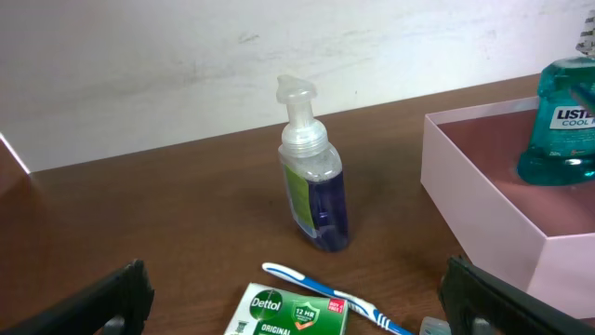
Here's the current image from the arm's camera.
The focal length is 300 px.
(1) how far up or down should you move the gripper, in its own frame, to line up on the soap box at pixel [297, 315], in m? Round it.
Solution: down: 0.13 metres
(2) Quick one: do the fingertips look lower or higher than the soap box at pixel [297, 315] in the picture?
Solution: higher
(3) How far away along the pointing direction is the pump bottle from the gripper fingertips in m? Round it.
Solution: ~0.16 metres
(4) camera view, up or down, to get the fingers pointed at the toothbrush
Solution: down
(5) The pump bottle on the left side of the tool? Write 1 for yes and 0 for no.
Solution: 0
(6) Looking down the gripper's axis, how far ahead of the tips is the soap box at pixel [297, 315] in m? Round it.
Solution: ~0.09 metres
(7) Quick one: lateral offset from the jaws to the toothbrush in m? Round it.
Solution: right: 0.02 metres
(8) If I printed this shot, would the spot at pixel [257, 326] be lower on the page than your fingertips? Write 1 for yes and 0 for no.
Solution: 1
